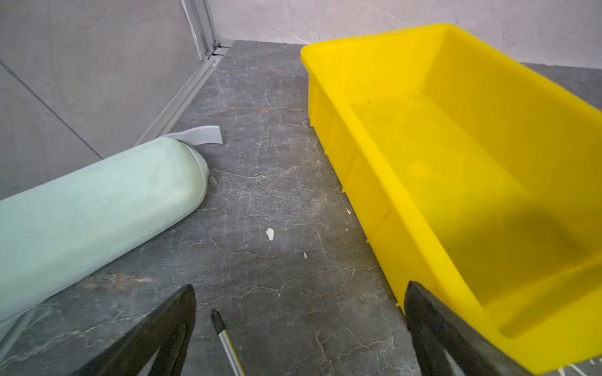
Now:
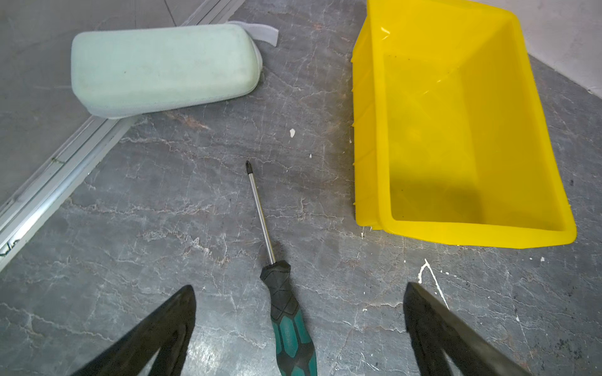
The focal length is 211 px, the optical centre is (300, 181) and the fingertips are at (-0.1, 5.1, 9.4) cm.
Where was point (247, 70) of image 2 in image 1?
[185, 181]
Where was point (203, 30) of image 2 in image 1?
[120, 158]
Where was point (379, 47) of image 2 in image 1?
[338, 99]
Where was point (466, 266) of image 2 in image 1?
out of view
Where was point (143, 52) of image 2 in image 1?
[30, 216]
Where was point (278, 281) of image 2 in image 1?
out of view
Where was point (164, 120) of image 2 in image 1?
[79, 297]
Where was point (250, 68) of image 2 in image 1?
[188, 177]
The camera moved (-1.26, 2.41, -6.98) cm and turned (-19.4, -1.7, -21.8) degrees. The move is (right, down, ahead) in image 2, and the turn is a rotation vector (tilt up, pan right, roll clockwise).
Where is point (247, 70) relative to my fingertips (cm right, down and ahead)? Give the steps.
Match in image 1: (185, 181)
Lens distortion: small
Corrected for the turn = (185, 181) rotated by (19.4, 1.7, 21.8) degrees = (205, 62)
Shift in x = 205 - 247 = -42 px
Pixels from centre = 205 - 300 = -95 px
Depth = (focal length × move right - pixels from centre × move ahead) / shift = (211 × (-1.26) - (-95) × (-6.98)) / (-42) = (-265.86 - 663.1) / (-42) = -928.96 / (-42) = 22.1 cm
Right of the camera ≈ -5.6 cm
Down from the camera ≈ -10.9 cm
From the fingertips = (right, down, depth) - fingertips = (-5.6, -10.9, 22.1) - (-0.1, 5.1, 9.4) = (-5.5, -16.0, 12.7) cm
Between the fingers? no
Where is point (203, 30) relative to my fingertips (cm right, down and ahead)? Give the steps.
Match in image 1: (120, 158)
Lens distortion: small
Corrected for the turn = (120, 158) rotated by (19.4, 1.7, 21.8) degrees = (141, 6)
Shift in x = 141 - 203 = -62 px
Pixels from centre = 141 - 300 = -159 px
Depth = (focal length × move right - pixels from centre × move ahead) / shift = (211 × (-1.26) - (-159) × (-6.98)) / (-62) = (-265.86 - 1109.82) / (-62) = -1375.68 / (-62) = 22.2 cm
Right of the camera ≈ -10.3 cm
Down from the camera ≈ -14.8 cm
From the fingertips = (right, down, depth) - fingertips = (-10.3, -14.8, 22.2) - (-0.1, 5.1, 9.4) = (-10.2, -19.9, 12.8) cm
Between the fingers? no
